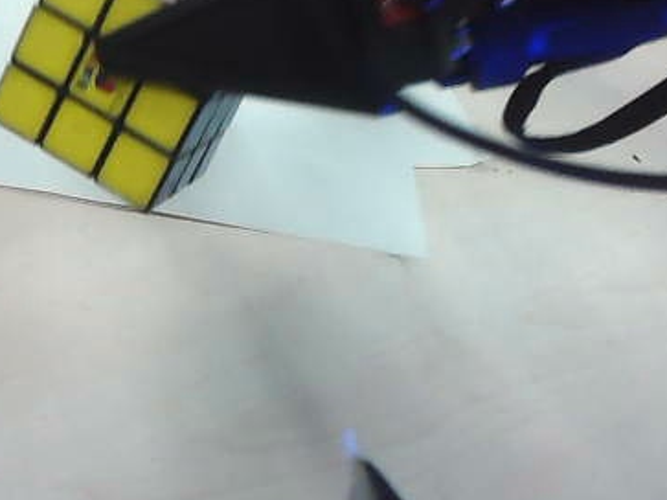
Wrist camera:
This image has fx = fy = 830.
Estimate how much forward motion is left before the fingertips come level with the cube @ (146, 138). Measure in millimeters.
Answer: 140 mm
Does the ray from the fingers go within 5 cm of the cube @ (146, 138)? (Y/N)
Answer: Y
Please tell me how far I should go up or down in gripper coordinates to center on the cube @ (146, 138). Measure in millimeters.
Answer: down: 35 mm
